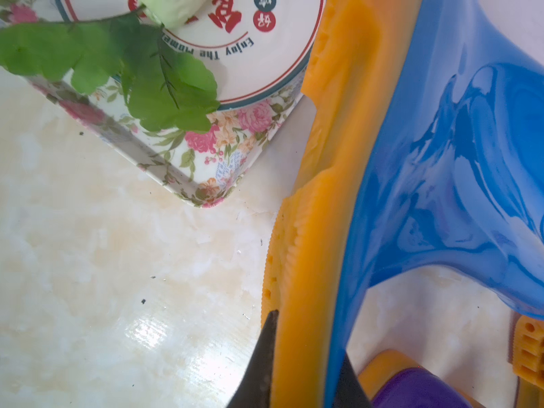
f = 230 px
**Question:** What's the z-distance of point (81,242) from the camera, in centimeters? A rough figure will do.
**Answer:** around 19 centimeters

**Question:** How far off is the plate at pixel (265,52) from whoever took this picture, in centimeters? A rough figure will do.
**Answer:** around 18 centimeters

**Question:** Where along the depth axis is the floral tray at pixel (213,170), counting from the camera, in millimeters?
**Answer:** around 191 millimeters

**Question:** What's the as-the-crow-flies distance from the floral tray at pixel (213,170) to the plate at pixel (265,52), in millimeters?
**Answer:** around 98 millimeters

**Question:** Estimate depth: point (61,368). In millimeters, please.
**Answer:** around 192 millimeters

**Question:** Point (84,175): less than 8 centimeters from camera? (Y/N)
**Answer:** N

